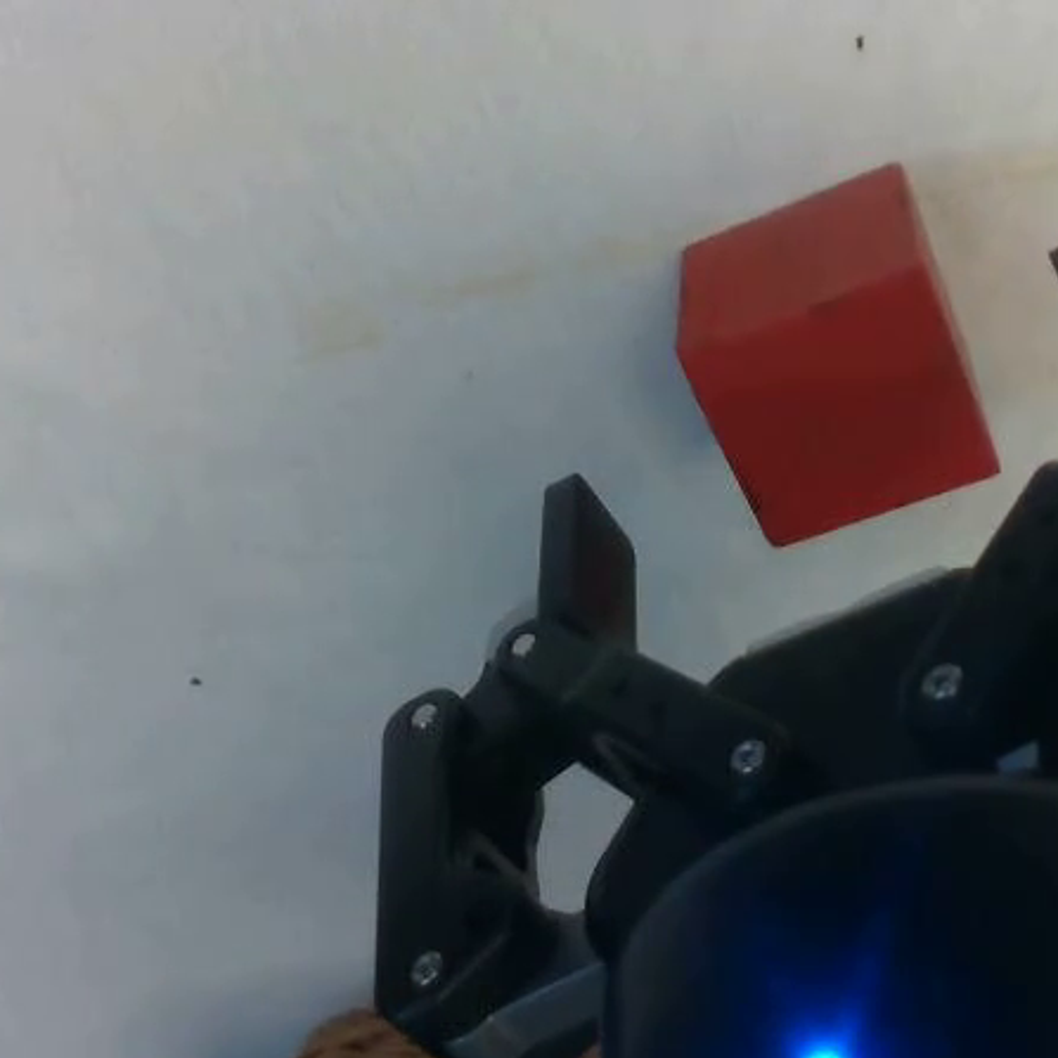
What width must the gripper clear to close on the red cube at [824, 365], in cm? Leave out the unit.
4.8
